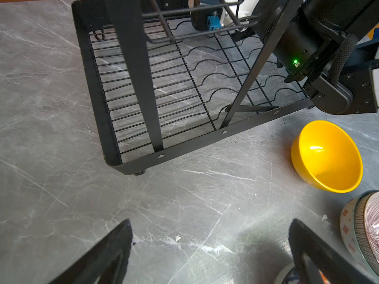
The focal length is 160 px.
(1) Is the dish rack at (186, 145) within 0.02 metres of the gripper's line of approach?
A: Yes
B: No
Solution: B
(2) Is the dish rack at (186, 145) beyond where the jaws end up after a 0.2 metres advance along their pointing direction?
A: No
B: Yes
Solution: A
